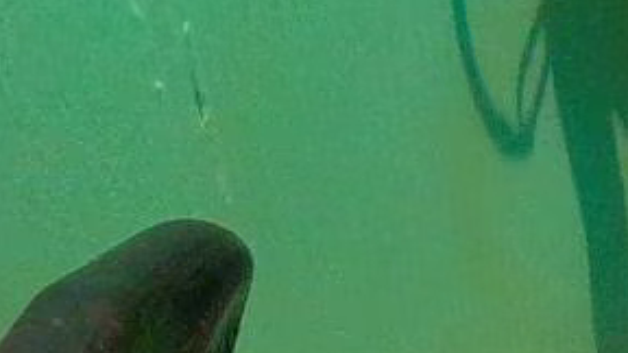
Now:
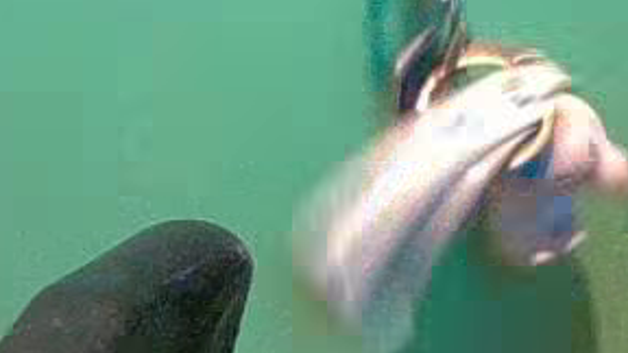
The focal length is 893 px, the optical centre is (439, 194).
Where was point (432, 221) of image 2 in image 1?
moved
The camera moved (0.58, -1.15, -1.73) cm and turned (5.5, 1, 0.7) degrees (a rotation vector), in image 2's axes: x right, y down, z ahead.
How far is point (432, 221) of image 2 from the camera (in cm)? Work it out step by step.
Match in image 1: it moved, so can't triangulate
Depth ≈ 16.4 cm
